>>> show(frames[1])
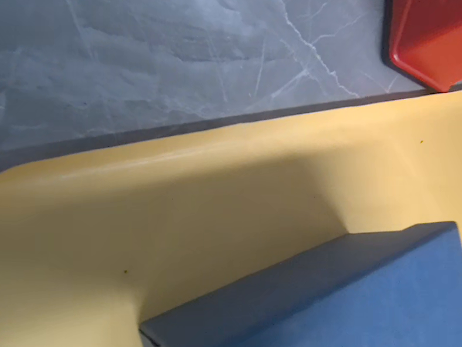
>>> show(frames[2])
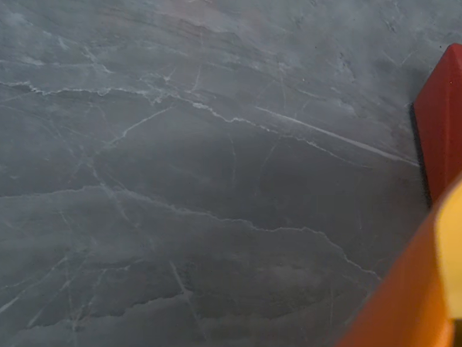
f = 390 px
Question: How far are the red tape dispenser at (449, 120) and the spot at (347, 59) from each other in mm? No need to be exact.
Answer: 125

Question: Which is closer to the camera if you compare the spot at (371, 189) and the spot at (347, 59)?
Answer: spot at (371, 189)

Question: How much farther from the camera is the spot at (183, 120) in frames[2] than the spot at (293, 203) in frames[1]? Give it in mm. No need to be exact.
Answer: 99

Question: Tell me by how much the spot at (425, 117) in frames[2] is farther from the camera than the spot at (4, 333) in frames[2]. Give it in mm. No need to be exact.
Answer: 94

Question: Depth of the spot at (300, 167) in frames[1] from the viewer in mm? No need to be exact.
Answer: 216

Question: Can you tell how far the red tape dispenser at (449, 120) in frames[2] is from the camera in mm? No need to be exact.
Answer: 278

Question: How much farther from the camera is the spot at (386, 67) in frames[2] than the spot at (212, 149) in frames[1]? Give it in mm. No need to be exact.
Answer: 178

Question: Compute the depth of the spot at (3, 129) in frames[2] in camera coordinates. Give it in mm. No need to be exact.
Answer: 291

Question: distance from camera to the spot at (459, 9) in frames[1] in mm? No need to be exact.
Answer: 212

